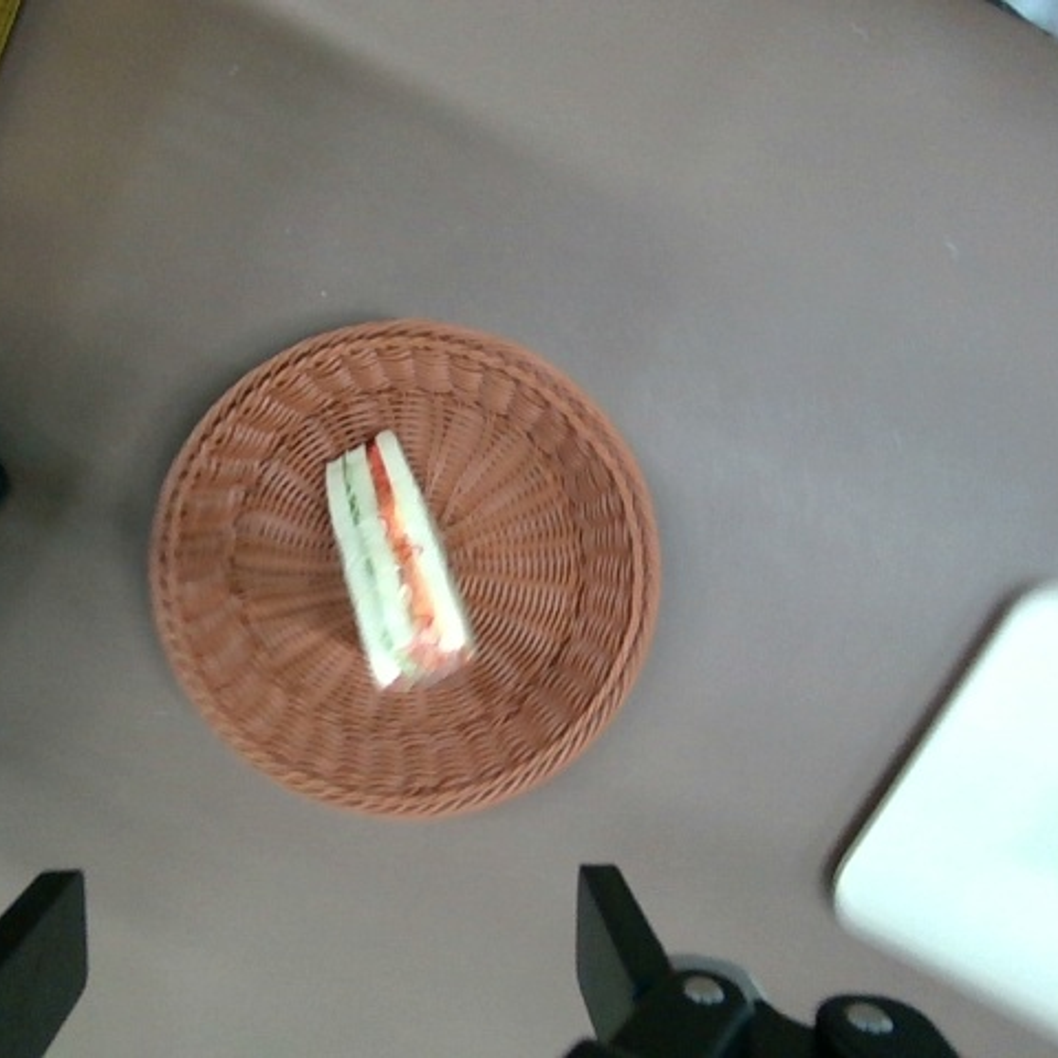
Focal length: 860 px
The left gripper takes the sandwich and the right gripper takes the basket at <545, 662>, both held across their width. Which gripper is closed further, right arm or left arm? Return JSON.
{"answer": "left arm"}
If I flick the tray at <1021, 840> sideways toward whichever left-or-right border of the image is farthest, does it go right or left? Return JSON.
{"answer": "left"}
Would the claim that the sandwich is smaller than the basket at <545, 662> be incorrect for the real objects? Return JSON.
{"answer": "no"}
